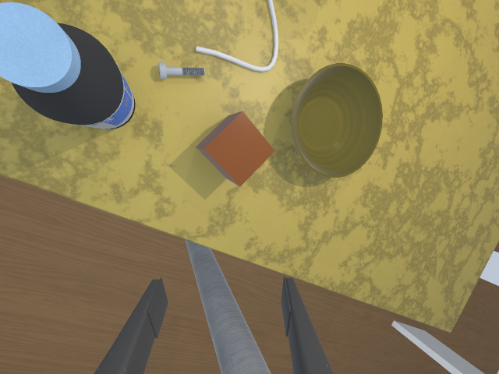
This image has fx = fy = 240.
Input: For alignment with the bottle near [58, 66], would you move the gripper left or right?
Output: left
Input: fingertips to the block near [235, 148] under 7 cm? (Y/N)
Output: N
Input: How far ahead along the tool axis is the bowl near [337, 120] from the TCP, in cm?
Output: 26.4 cm
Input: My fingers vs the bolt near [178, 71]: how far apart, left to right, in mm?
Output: left by 58 mm
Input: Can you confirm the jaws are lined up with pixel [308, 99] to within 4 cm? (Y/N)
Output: N
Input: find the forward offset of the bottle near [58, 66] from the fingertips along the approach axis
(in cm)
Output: 4.1 cm
